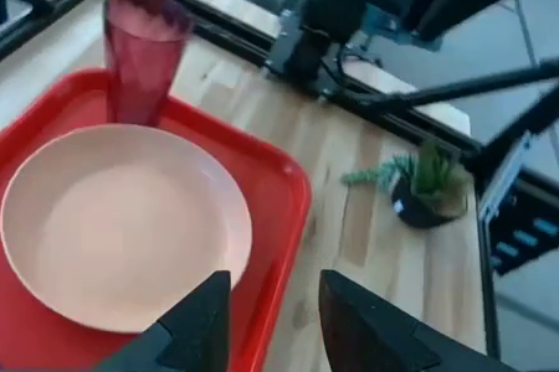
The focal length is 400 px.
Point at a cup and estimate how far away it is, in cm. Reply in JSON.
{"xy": [148, 24], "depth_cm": 43.7}
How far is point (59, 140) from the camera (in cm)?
43.4
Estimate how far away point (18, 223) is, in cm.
38.2
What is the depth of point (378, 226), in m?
0.571
